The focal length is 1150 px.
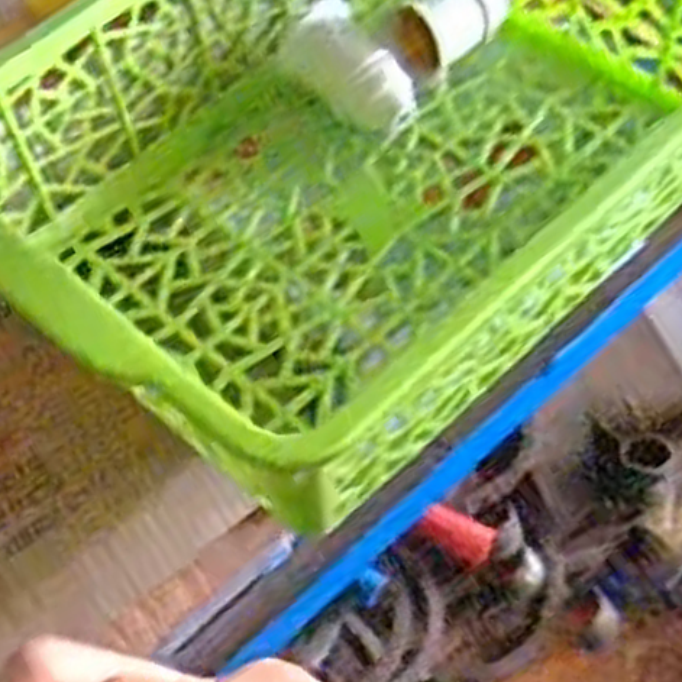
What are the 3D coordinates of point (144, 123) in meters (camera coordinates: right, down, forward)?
(-0.085, -0.093, 0.492)

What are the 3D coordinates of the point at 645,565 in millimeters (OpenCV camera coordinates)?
(295, 219, 1133)

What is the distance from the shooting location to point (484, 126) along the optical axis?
50.3 centimetres

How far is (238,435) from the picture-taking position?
328 millimetres

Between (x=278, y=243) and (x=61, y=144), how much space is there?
98mm

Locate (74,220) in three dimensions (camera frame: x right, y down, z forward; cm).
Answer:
(-11.4, -5.1, 48.6)

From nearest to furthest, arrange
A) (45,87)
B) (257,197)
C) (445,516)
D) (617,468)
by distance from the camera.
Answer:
(45,87), (257,197), (445,516), (617,468)

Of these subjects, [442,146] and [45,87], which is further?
[442,146]

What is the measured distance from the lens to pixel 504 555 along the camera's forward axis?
1023 millimetres

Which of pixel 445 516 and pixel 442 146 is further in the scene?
pixel 445 516

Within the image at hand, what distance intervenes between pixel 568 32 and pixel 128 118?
199mm

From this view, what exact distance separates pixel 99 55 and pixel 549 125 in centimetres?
19.2

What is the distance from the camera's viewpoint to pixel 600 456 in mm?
1101

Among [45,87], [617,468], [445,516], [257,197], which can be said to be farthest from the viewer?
[617,468]

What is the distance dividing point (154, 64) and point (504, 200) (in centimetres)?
15.7

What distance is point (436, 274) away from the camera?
461mm

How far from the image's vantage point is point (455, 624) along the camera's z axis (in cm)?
100.4

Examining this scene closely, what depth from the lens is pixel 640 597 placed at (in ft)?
3.80

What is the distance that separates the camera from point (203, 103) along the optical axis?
0.51 metres

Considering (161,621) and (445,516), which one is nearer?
(161,621)

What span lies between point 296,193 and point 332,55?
64 millimetres

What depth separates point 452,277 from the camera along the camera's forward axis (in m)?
0.46

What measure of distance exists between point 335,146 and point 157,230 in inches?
3.44
